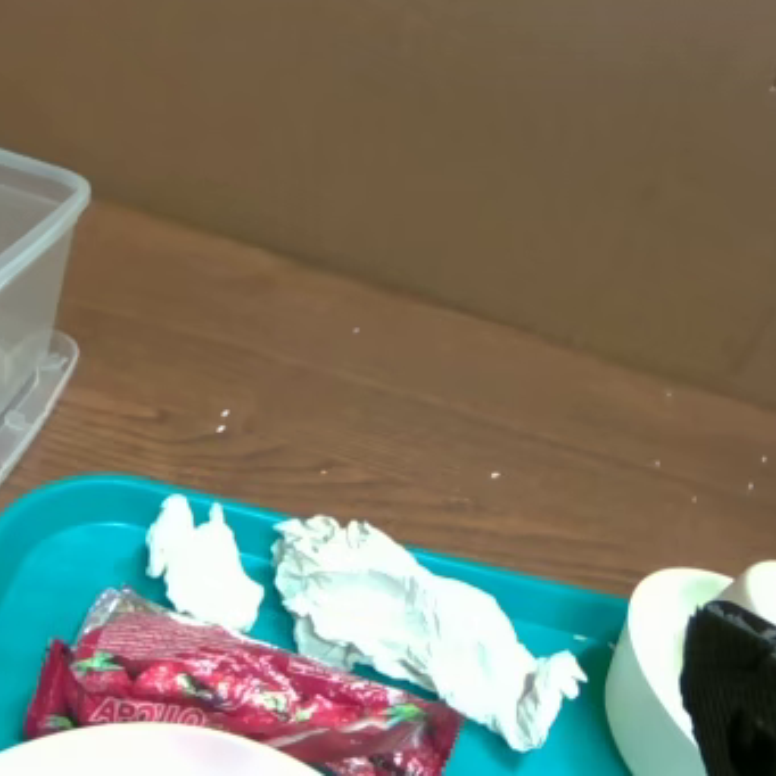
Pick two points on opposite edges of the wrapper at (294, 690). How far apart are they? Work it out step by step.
Physical size: about 12.8 cm
Edges: (46, 660), (448, 709)
Apparent size = sqrt((448 - 46)^2 + (709 - 660)^2) = 405 px
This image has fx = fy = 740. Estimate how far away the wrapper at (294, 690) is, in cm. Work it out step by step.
Distance = focal length * physical size / apparent size = 740 * 12.8 / 405 = 23.4 cm
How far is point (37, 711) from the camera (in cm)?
22.5
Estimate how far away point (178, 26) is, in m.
0.53
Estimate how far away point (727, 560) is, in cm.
42.6
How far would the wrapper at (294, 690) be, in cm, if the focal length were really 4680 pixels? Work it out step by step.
Distance = focal length * physical size / apparent size = 4680 * 12.8 / 405 = 147.9 cm
